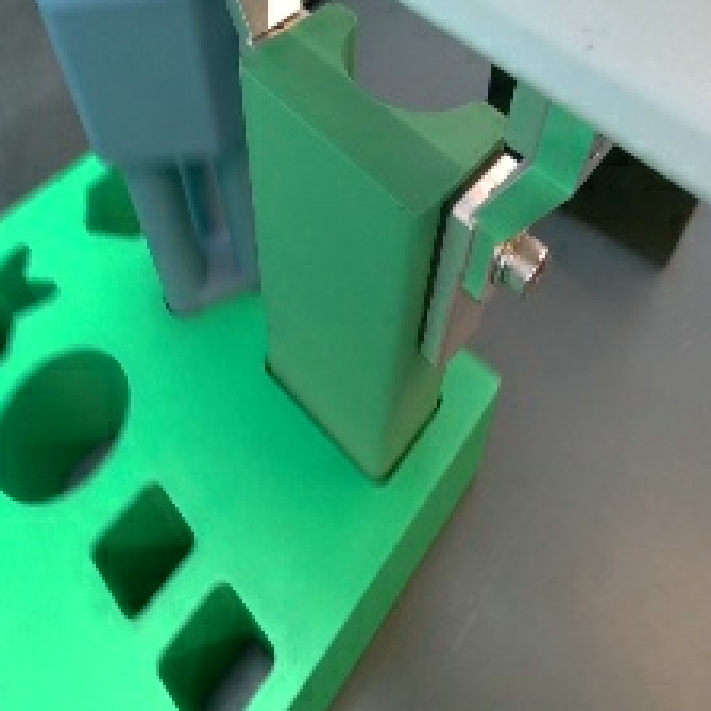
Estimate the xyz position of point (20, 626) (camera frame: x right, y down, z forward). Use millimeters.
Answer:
(-105, 64, 150)

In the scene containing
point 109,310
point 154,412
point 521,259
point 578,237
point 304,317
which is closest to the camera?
point 521,259

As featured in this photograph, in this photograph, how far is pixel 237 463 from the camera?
17.5 cm

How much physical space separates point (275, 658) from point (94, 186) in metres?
0.207

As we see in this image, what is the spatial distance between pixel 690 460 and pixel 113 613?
23.8 centimetres

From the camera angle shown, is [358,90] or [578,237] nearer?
[358,90]

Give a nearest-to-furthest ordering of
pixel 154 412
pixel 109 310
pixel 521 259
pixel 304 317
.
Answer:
1. pixel 521 259
2. pixel 304 317
3. pixel 154 412
4. pixel 109 310

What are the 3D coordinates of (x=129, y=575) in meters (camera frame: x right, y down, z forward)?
(-0.085, 0.062, 0.183)

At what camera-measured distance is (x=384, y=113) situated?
0.119m

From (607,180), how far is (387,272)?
0.217 m

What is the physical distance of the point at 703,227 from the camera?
298 mm

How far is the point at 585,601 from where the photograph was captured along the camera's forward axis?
7.91 inches

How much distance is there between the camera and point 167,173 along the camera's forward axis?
0.553 ft

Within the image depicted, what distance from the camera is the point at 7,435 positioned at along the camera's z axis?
0.191 meters

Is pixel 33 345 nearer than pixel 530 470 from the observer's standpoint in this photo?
Yes

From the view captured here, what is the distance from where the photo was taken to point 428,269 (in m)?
0.119

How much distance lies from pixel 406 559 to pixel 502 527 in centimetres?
5.5

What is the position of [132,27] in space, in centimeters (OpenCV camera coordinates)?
(-6.1, -6.7, 13.1)

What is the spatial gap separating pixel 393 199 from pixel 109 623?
12.8 cm

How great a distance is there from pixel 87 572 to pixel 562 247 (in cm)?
26.7

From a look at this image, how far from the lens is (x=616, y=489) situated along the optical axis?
0.223m

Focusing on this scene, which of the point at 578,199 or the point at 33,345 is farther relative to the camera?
the point at 578,199

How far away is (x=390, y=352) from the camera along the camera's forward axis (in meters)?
0.132
